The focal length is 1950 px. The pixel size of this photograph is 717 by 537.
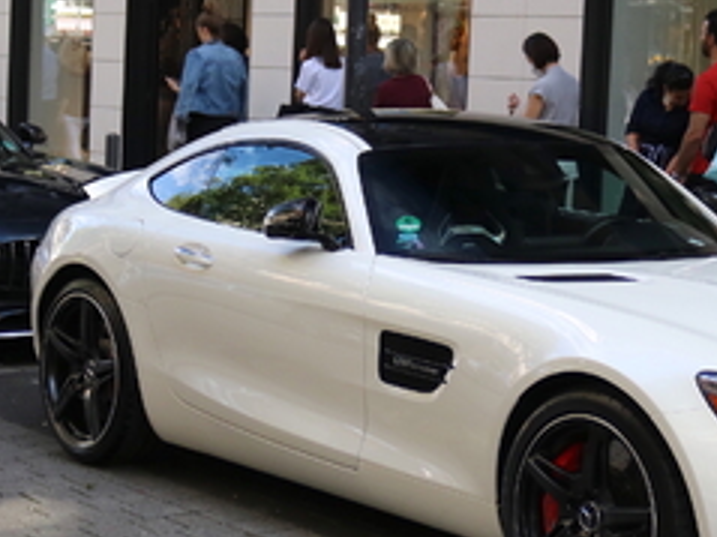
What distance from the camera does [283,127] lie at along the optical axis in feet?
24.3

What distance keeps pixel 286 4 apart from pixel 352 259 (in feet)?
36.7

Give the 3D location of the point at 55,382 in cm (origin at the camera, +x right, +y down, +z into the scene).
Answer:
(-125, 47, 815)

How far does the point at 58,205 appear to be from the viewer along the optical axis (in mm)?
10598

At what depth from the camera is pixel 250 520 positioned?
709 cm

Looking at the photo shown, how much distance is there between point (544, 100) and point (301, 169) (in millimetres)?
6456

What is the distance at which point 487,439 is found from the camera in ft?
19.2

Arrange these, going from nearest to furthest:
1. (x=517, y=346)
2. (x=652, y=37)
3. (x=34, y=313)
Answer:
(x=517, y=346) → (x=34, y=313) → (x=652, y=37)

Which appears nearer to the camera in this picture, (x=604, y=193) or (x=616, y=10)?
(x=604, y=193)

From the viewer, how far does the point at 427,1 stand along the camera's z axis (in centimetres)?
1622

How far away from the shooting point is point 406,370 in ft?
20.3

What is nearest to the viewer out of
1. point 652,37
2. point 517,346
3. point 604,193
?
point 517,346

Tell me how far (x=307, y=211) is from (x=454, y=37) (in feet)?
31.1

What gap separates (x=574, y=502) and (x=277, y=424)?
1.52m

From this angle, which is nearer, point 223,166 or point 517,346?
point 517,346

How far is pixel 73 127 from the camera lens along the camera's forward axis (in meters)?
21.3

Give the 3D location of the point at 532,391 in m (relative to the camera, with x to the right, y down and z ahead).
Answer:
(0.51, 0.36, 5.71)

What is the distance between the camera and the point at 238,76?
15.8 metres

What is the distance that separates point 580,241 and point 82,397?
7.76ft

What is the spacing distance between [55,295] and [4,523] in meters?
1.41

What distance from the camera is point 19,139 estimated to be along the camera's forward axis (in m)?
12.4

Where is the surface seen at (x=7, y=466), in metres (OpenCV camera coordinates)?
(-1.41, 0.80, 7.97)

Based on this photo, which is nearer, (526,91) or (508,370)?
(508,370)
